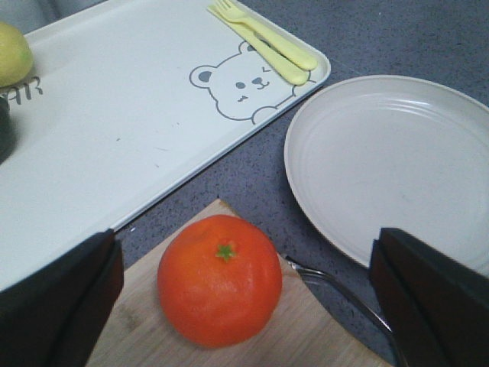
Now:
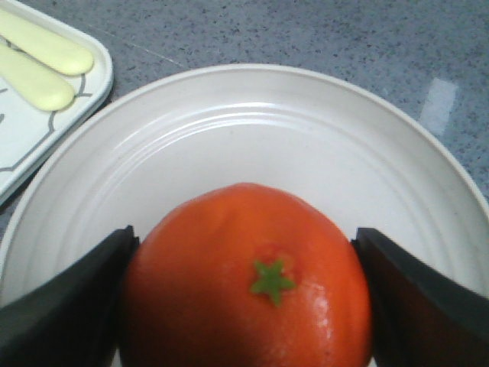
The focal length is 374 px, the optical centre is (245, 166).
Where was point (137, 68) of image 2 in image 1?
[338, 73]
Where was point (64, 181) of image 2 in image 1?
[309, 113]
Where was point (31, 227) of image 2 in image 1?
[296, 128]
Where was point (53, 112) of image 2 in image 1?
[294, 85]
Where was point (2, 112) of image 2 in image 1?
[268, 81]
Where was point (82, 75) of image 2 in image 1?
[309, 71]
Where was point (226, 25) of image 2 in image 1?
[392, 59]
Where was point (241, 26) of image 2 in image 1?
[402, 62]
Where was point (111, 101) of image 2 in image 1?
[322, 86]
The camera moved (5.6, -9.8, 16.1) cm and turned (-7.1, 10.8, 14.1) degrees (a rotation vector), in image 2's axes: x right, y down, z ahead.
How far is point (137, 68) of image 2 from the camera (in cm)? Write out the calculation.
Same point in image 1: (338, 73)
Lens distortion: small
Without the rotation = (338, 73) rotated by (7.1, -10.8, -14.1) degrees = (237, 13)
Parallax in x = 237 − 137 = 100 px
Pixels from centre = 237 − 245 = -8 px
Depth = (focal length × move right − pixels from centre × move ahead) / parallax = (374 × 5.6 − (-8) × 16.1) / 100 = (2094.4 − (-128.8)) / 100 = 2223.2 / 100 = 22.2 cm
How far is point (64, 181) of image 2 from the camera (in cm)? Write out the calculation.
Same point in image 1: (309, 113)
Lens distortion: small
Without the rotation = (309, 113) rotated by (7.1, -10.8, -14.1) degrees = (218, 60)
Parallax in x = 218 − 64 = 154 px
Pixels from centre = 218 − 245 = -27 px
Depth = (focal length × move right − pixels from centre × move ahead) / parallax = (374 × 5.6 − (-27) × 16.1) / 154 = (2094.4 − (-434.7)) / 154 = 2529.1 / 154 = 16.4 cm
